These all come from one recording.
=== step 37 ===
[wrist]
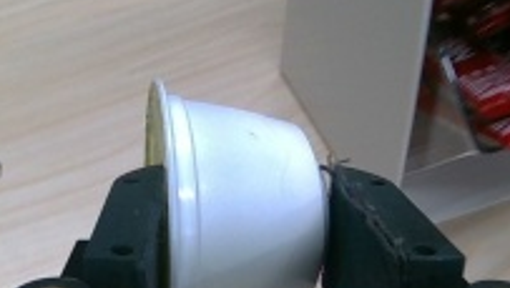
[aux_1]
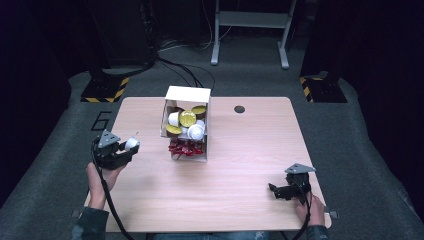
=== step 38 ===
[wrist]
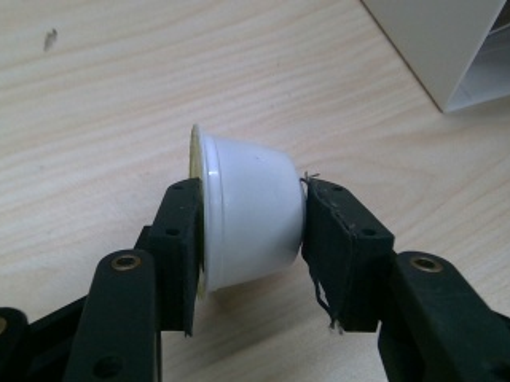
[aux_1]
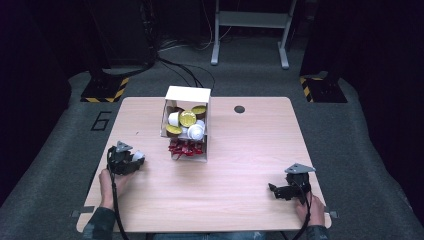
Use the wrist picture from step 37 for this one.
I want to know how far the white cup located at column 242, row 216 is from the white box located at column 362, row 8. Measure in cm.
15.8

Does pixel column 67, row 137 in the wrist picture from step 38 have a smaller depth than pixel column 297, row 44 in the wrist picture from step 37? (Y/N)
Y

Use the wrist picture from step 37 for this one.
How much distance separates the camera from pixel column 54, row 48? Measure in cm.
33.7

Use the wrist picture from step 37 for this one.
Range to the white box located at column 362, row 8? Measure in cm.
22.8

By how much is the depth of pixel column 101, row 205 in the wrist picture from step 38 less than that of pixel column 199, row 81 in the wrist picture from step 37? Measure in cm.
19.1

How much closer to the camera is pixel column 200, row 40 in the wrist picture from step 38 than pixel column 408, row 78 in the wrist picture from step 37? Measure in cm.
3.1

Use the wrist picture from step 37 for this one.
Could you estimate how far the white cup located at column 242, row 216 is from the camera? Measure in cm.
9.1

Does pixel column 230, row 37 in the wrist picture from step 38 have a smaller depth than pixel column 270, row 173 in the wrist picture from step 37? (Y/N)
N

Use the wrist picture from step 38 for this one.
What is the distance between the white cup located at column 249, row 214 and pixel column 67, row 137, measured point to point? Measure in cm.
10.3

